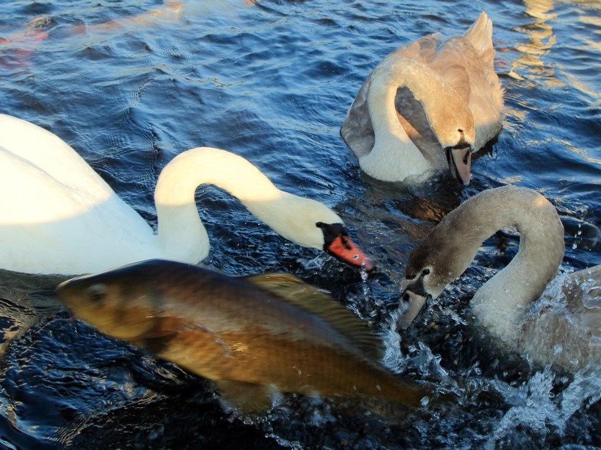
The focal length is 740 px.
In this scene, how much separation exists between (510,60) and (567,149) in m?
2.81

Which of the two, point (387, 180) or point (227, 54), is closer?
point (387, 180)

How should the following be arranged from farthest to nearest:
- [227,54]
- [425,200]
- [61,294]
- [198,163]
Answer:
1. [227,54]
2. [425,200]
3. [198,163]
4. [61,294]

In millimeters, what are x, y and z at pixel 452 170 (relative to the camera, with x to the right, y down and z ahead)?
(1355, -487, 6596)

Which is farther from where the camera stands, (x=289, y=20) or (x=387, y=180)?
(x=289, y=20)

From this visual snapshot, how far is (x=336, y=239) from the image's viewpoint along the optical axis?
4.61m

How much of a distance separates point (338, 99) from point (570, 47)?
364 centimetres

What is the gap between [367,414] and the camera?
3937 mm

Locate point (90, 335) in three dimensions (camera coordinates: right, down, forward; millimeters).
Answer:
(-1258, 665, 4478)

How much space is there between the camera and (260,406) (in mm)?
3870

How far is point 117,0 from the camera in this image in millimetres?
10103

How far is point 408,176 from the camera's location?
6.83 meters

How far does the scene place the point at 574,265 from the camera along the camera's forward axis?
5505 mm

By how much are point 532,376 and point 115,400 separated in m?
2.42

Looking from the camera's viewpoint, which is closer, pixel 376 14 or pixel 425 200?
pixel 425 200

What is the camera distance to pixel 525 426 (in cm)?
404

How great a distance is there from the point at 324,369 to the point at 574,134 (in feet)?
16.9

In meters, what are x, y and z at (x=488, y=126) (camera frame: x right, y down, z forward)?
(1.91, -1.00, 7.53)

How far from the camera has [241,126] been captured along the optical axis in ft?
24.4

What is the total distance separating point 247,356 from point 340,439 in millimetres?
757

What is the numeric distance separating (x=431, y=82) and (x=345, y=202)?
1395 millimetres

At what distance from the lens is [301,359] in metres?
3.54

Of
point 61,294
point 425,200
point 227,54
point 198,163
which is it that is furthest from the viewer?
point 227,54
